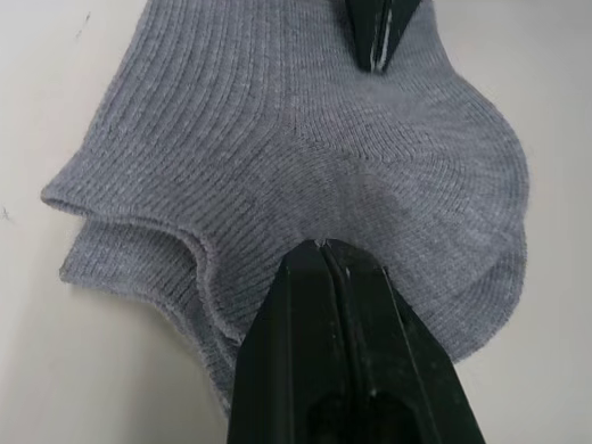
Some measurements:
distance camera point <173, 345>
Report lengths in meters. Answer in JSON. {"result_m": 0.10}
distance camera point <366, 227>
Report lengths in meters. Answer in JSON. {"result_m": 0.10}
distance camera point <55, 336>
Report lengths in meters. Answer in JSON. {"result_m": 0.10}
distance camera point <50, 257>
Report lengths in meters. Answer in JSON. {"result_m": 0.11}
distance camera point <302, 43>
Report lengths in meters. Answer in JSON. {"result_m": 0.12}
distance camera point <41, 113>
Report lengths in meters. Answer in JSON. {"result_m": 0.12}
